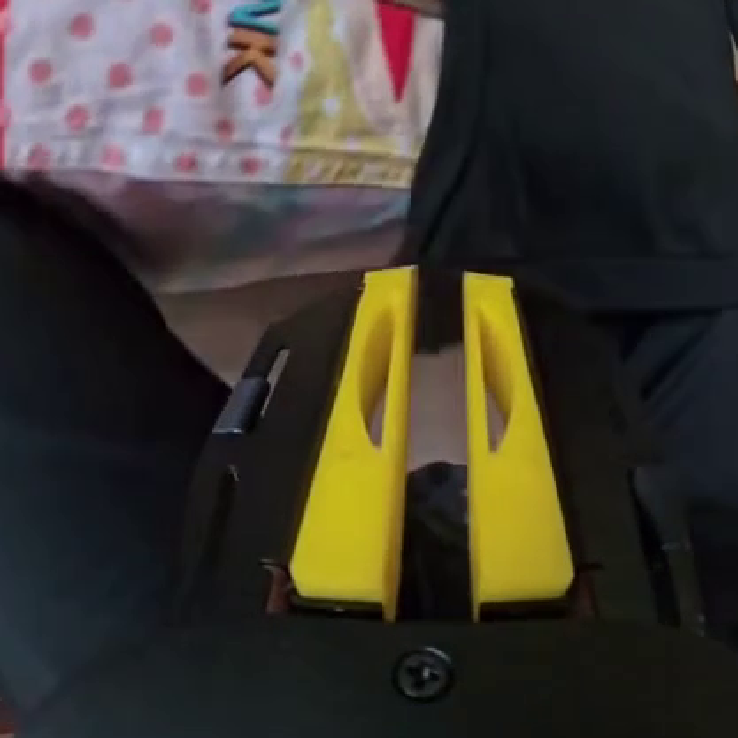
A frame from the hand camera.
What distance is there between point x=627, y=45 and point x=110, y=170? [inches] I'd say 13.4 inches.
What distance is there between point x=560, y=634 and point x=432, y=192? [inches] I'd say 8.2 inches.
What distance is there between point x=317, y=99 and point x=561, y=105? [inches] I'd say 6.0 inches.
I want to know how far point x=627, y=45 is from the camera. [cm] That's 27.3 centimeters.
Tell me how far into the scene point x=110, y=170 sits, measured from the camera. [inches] Depth: 6.6 inches.
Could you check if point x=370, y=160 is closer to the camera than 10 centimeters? nope
